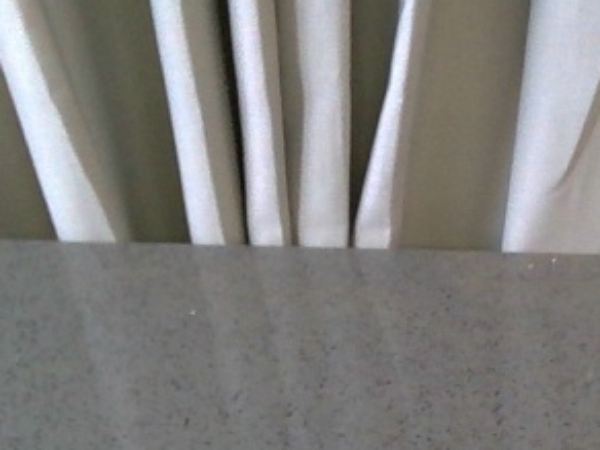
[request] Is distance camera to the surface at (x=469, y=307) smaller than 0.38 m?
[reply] No
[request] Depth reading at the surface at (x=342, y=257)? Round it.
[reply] Approximately 0.56 m
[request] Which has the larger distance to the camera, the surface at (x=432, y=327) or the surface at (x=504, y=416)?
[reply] The surface at (x=432, y=327)
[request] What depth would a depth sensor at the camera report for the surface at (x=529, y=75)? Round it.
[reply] Approximately 0.47 m
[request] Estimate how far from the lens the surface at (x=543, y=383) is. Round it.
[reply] Approximately 0.42 m
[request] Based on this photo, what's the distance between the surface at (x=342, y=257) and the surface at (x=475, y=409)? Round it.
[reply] Approximately 0.17 m
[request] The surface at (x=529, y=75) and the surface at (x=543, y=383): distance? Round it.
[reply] Approximately 0.18 m
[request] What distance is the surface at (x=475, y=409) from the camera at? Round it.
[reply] Approximately 0.41 m
